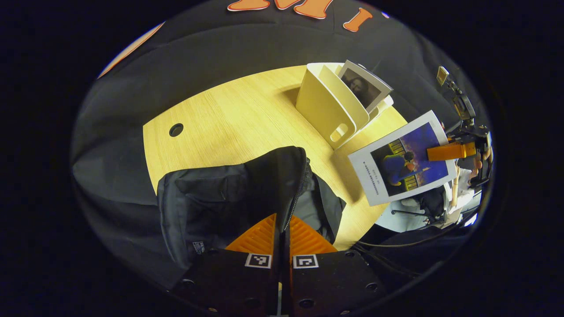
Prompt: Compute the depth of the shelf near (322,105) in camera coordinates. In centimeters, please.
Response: approximately 34.2cm

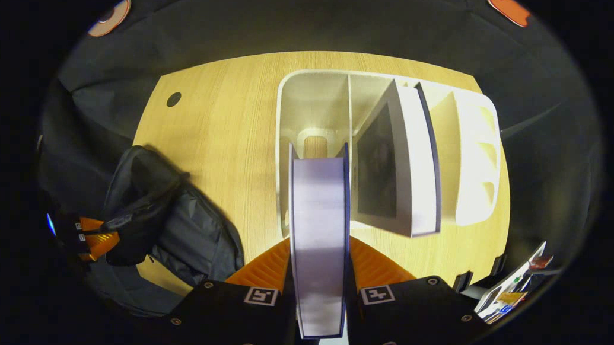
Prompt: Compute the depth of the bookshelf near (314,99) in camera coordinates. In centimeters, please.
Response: approximately 27.4cm

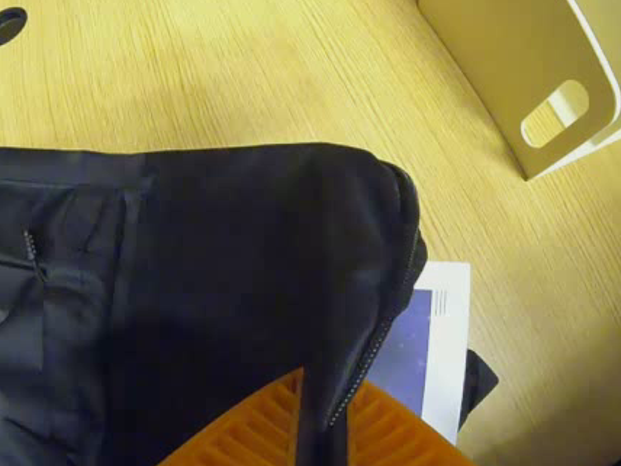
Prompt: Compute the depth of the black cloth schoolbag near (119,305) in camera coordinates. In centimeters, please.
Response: approximately 26.5cm

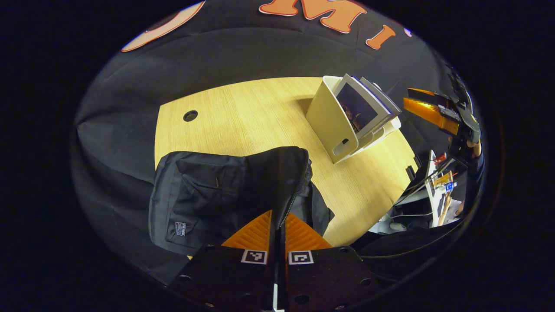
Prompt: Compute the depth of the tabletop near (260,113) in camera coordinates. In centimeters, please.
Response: approximately 45.1cm

